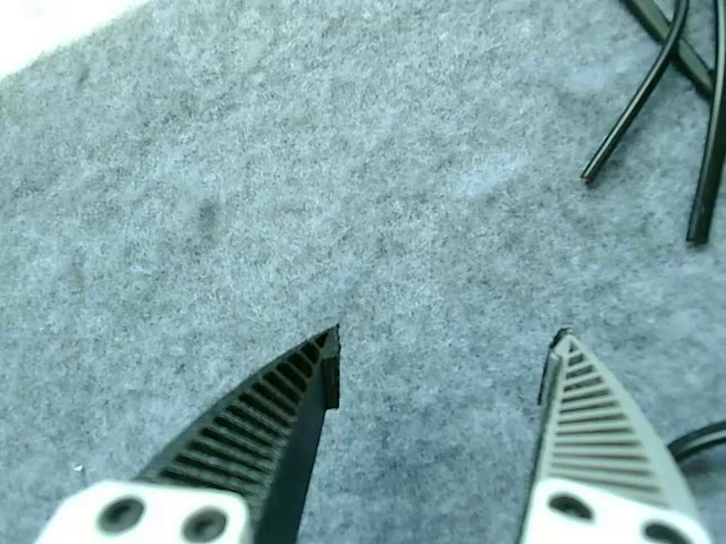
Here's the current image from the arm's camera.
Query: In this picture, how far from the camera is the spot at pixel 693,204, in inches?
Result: I'd estimate 5.1 inches.
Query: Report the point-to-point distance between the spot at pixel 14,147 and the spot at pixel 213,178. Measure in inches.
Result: Best guess: 3.7 inches.
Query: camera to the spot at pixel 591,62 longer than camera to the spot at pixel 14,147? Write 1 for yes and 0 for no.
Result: 0
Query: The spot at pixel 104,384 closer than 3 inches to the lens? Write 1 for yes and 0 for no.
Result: 0
